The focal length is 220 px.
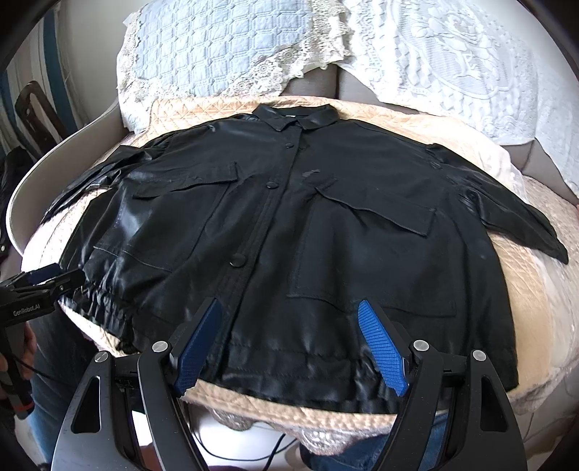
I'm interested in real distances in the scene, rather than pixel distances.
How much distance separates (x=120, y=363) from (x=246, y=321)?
11.8 centimetres

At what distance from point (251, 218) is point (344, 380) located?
189 mm

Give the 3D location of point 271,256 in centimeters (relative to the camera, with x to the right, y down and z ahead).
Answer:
(-1.7, 1.3, 21.5)

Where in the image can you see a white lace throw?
[469, 62]

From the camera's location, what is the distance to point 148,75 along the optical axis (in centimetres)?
44.3

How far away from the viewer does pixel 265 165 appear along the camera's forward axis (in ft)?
1.074

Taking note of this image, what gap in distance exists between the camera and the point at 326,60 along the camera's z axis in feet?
1.332

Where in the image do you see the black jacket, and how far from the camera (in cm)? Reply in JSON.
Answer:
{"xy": [325, 232], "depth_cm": 23.9}

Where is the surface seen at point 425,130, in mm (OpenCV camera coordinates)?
(338, -277, 421)

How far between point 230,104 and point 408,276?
54.9 centimetres

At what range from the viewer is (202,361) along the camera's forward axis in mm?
80

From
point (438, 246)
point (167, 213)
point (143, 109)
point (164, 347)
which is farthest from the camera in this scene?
point (143, 109)

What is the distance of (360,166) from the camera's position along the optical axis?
334 mm

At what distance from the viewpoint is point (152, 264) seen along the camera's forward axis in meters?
0.196

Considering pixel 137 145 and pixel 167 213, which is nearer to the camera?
pixel 167 213

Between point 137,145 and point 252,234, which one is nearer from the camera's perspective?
point 252,234

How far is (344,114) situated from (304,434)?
597 millimetres

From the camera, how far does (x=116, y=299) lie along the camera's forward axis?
17.0cm

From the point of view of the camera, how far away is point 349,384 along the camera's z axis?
0.140 m
